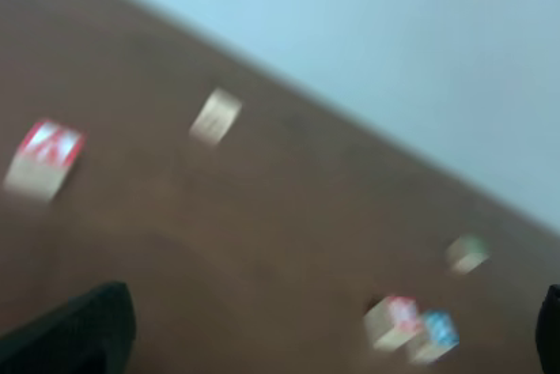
[INFO] tool tip to the pale wooden cube at x=435, y=340: 331 mm
[INFO] tool tip to the block at x=49, y=148 along axis: 178 mm
[INFO] the block at x=49, y=148 left-right relation to gripper: left
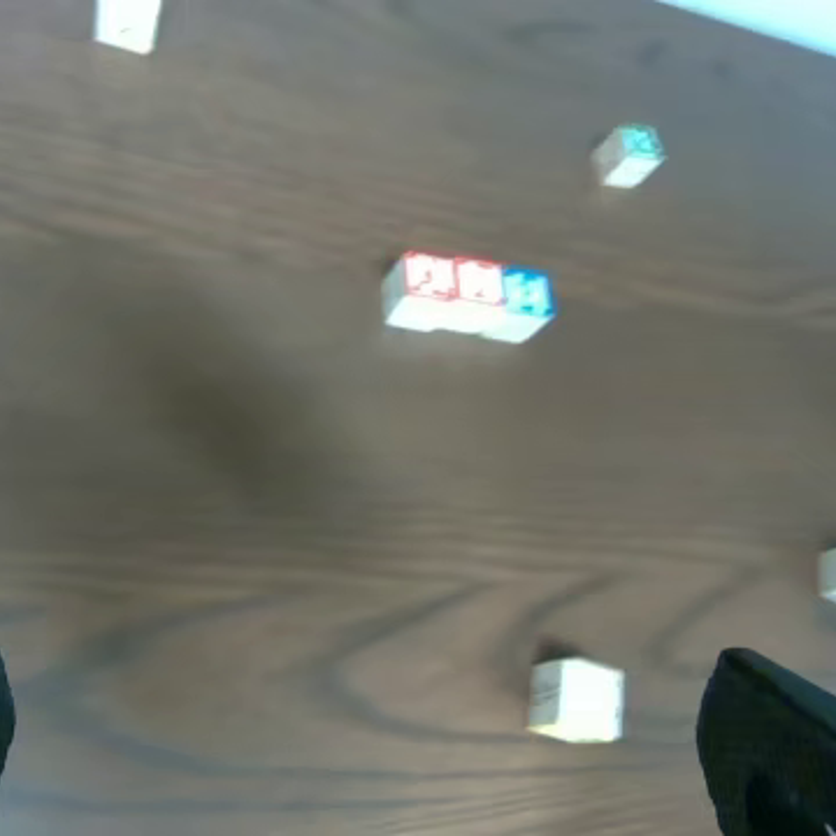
[INFO] tool tip to the pale block at x=124, y=33: 443 mm
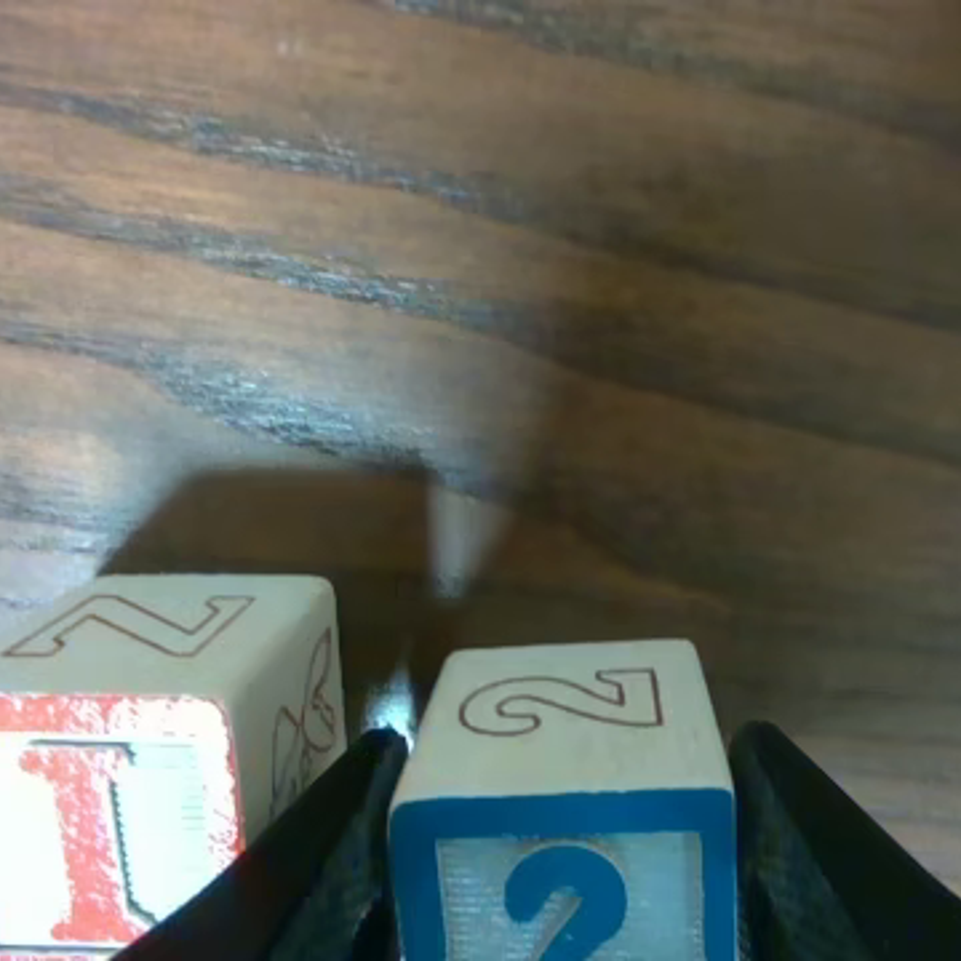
[INFO] tool tip to the block at x=561, y=818: 21 mm
